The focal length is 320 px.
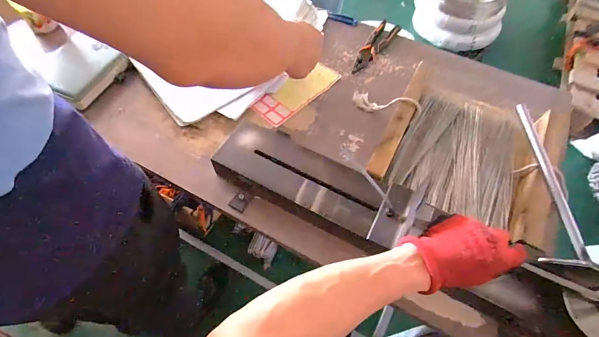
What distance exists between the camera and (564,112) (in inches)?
24.42

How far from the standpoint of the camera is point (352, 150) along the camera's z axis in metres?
0.605

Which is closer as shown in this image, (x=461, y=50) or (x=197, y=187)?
(x=197, y=187)

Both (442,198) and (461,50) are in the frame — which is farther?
(461,50)

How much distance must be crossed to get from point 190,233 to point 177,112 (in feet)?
0.777

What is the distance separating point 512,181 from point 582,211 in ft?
3.624

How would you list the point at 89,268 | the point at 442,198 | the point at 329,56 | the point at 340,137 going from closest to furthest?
1. the point at 89,268
2. the point at 442,198
3. the point at 340,137
4. the point at 329,56

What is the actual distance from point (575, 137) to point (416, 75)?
4.736 feet

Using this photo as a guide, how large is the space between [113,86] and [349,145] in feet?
1.590

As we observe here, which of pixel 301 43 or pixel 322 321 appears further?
pixel 301 43

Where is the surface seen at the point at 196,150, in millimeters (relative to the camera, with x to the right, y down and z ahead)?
(-188, -33, 589)

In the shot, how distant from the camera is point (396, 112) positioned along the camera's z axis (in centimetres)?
56.7

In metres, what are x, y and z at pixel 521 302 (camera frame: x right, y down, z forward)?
(0.288, 0.175, 0.420)

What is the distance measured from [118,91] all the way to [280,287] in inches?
21.56

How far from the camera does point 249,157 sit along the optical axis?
0.526 m

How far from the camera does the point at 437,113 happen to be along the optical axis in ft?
1.990

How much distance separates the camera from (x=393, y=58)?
0.748m

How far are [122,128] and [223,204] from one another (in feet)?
0.830

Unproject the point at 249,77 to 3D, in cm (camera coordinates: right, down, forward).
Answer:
(-4.6, -8.4, 29.9)

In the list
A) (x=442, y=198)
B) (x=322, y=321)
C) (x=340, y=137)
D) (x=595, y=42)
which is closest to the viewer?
(x=322, y=321)

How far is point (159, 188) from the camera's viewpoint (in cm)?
47.3

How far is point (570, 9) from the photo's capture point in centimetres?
204.7

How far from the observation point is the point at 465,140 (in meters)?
0.583
